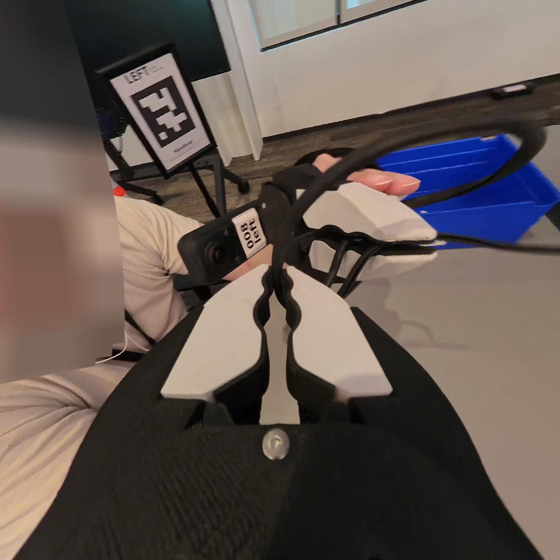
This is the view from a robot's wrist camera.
Operator: Depth of pixel (245,156) from the viewer?
Robot: About 2.67 m
Operator: In this picture, how far from the camera is pixel (361,300)?
Robot: About 0.42 m
Operator: Estimate depth: pixel (281,149).
Robot: About 2.55 m
Operator: is the camera less than 0.03 m away from pixel (202,407)
Robot: No
Operator: Please give distance of pixel (281,149) from pixel (245,156).
Robot: About 0.43 m
Operator: pixel (538,289) vs pixel (314,108), which is further away
Robot: Pixel (314,108)
